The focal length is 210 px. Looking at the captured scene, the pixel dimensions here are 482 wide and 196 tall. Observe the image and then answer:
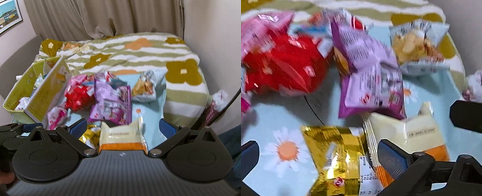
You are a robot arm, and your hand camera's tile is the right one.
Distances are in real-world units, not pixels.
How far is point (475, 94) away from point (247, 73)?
2.768 feet

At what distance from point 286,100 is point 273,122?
37 millimetres

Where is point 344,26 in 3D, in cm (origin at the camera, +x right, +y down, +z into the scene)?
(-2.0, -9.4, 26.5)

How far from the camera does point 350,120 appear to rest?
0.28 metres

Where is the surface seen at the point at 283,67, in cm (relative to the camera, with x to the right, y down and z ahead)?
(-8.4, -3.4, 21.6)

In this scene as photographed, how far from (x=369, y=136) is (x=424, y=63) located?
0.486 ft

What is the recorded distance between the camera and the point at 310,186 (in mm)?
215

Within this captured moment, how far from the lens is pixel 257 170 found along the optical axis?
21.0 cm

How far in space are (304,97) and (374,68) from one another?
111 mm

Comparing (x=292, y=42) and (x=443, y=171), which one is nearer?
(x=443, y=171)

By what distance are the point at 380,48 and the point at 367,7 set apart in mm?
622

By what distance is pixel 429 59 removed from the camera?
305 millimetres

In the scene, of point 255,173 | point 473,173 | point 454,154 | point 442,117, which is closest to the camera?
point 473,173

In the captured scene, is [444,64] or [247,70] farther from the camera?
[444,64]

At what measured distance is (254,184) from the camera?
19.9 centimetres

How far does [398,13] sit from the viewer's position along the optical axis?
805 millimetres

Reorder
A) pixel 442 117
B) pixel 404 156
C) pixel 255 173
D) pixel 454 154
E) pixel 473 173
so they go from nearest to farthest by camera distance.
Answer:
pixel 473 173
pixel 404 156
pixel 255 173
pixel 454 154
pixel 442 117

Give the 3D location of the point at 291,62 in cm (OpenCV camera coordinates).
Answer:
(-7.5, -3.8, 21.7)

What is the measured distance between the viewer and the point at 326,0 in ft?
2.54

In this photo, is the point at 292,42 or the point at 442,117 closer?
the point at 292,42

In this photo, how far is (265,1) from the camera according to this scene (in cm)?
69.2

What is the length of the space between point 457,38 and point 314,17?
0.92 meters

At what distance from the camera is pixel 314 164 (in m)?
0.23
